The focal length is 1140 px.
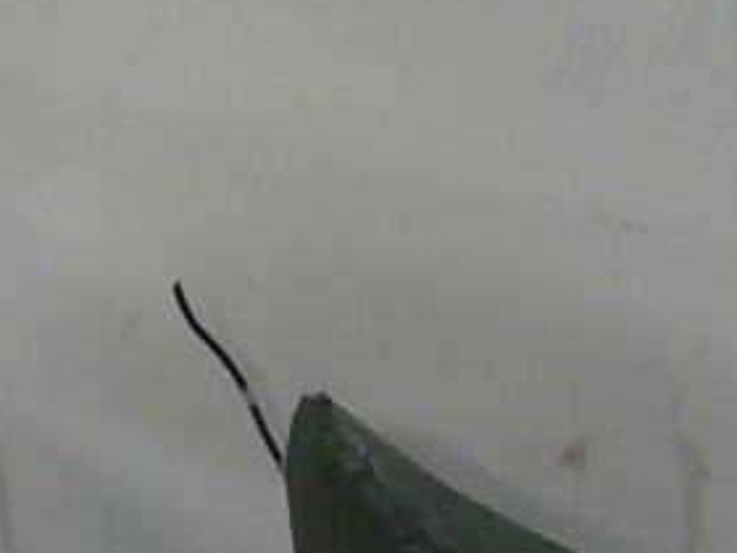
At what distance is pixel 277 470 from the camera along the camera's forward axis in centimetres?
18.9

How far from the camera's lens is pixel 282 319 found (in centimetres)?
19.6

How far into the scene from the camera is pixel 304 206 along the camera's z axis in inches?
7.88

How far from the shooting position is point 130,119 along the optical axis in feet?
0.700

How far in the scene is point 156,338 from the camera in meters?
0.200

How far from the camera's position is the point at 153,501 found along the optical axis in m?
0.192

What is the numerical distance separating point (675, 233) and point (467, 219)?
31 millimetres

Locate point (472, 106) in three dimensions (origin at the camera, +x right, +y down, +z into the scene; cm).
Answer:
(1.6, -2.8, 19.8)

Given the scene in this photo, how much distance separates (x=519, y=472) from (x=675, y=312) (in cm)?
3.3

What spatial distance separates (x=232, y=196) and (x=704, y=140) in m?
0.076

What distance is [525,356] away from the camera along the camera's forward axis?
18.5cm

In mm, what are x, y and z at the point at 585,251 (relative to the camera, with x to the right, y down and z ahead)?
(32, -4, 188)

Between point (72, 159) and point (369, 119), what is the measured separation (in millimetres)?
58

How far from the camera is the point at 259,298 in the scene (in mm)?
198

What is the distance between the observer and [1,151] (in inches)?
8.60

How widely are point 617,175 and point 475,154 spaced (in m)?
0.022

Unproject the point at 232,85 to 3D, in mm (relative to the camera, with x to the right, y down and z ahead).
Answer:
(-25, -35, 210)
